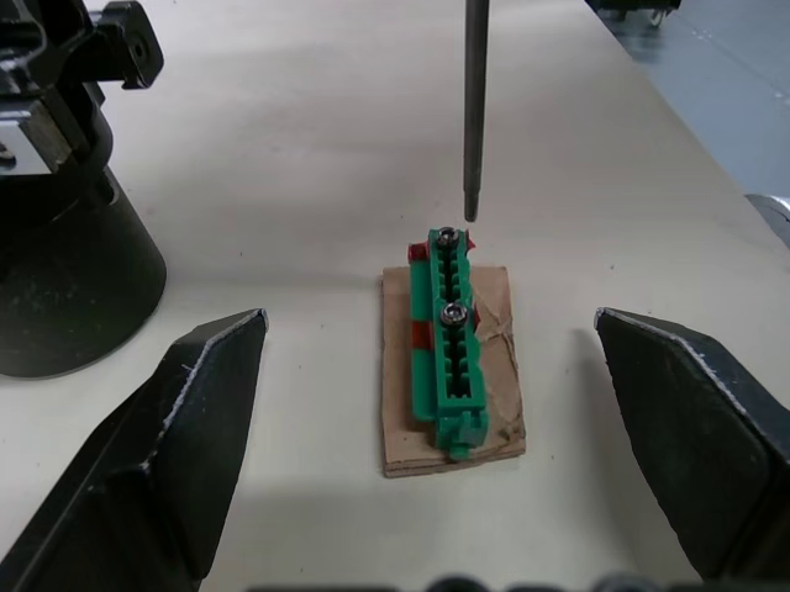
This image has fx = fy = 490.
From the lens, the small green toothed block located at [448, 387] is about 8.9 centimeters away.
The longest measurement of the small green toothed block located at [448, 387] is around 4.6 centimeters.
Looking through the camera, the screwdriver located at [473, 24] is about 7.1 centimeters away.
